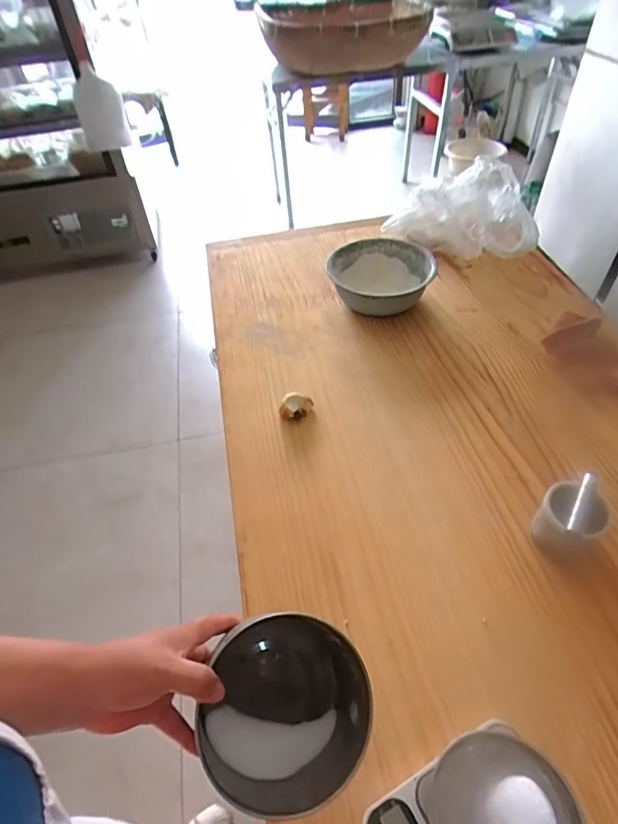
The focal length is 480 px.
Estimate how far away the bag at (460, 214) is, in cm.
110.0
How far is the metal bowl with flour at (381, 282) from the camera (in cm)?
102.4
